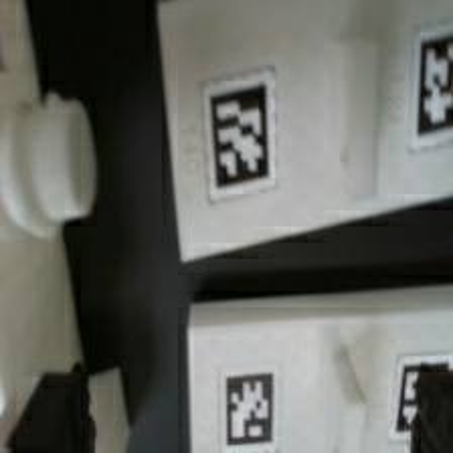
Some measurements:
Prompt: Hey, how wide's the square tag near (239, 112) in inches? Return JSON.
Response: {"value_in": 0.9}

